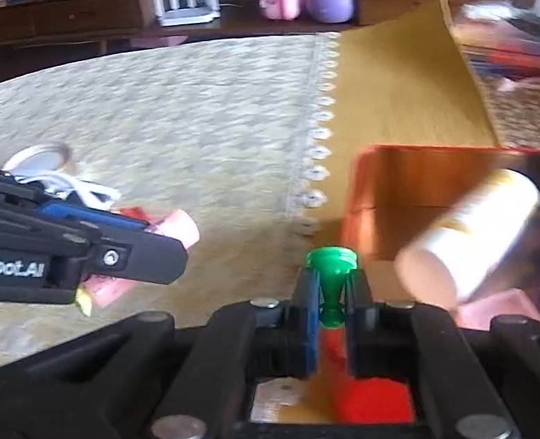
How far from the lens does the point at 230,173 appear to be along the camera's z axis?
45.4 cm

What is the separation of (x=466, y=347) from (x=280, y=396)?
211 mm

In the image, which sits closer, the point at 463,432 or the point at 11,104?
the point at 463,432

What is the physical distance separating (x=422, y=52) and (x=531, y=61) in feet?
0.45

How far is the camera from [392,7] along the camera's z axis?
1.60 m

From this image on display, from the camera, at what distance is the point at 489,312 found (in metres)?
0.28

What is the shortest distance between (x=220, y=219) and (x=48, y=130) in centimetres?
30.3

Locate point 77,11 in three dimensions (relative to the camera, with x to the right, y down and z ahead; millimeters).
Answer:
(-828, -835, 1927)

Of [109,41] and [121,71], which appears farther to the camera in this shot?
[109,41]

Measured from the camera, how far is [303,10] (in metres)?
1.76

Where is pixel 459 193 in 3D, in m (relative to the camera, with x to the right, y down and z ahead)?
(0.137, -0.017, 0.356)

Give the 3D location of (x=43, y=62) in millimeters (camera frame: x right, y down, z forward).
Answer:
(-1066, -685, 2146)

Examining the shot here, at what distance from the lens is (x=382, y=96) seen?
53.9 cm

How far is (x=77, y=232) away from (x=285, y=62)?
546mm

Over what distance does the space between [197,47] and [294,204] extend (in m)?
0.42

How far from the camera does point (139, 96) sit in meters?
0.61

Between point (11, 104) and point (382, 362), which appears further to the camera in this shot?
point (11, 104)

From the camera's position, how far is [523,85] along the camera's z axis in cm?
52.9

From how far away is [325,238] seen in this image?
37.2 cm

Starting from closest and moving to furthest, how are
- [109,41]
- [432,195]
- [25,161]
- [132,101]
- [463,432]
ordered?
[463,432] → [432,195] → [25,161] → [132,101] → [109,41]

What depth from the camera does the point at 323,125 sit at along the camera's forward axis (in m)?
0.50

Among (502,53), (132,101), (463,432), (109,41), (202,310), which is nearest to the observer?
(463,432)
